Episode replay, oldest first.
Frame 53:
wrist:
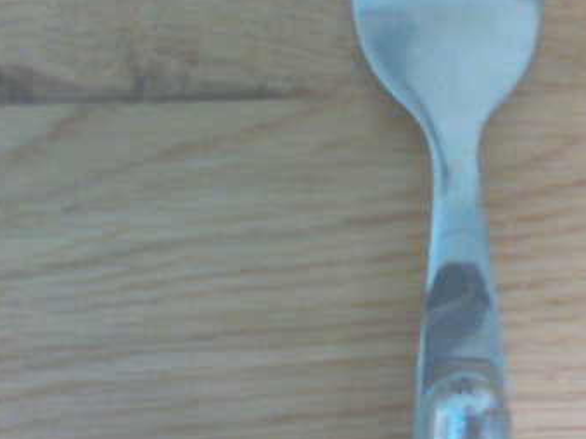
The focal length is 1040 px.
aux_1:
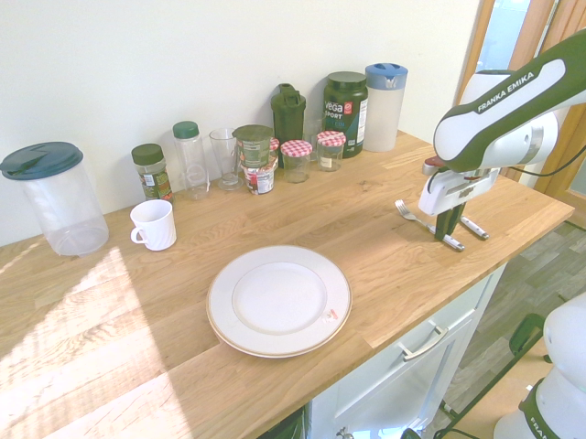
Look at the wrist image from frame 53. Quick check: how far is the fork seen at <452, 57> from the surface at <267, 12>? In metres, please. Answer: 0.027 m.
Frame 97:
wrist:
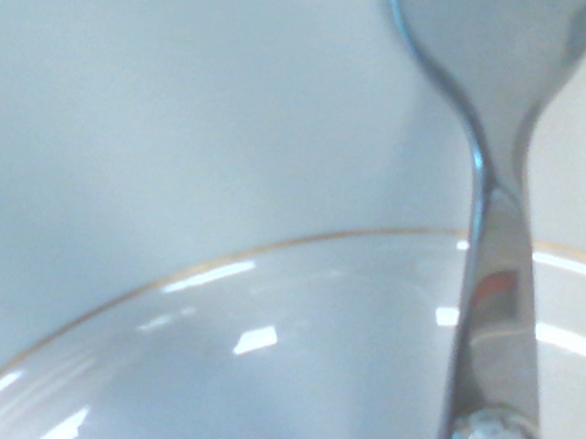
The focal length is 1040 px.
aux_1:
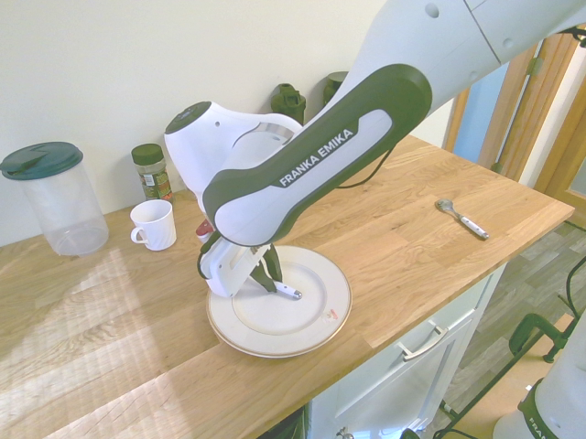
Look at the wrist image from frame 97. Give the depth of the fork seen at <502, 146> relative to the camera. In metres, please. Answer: 0.140 m.
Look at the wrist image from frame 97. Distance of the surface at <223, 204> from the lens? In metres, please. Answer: 0.137 m.
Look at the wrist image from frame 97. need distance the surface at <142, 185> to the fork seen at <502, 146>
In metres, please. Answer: 0.047 m.
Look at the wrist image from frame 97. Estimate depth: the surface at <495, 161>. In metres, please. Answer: 0.140 m.
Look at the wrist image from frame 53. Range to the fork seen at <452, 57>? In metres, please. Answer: 0.145 m.
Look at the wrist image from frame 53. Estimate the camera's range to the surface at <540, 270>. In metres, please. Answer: 0.151 m.
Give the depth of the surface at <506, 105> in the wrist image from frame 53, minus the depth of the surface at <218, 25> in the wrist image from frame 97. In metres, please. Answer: 0.020 m.
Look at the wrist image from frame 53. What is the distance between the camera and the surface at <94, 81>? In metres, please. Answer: 0.150 m.
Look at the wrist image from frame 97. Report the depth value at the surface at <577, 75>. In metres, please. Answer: 0.144 m.
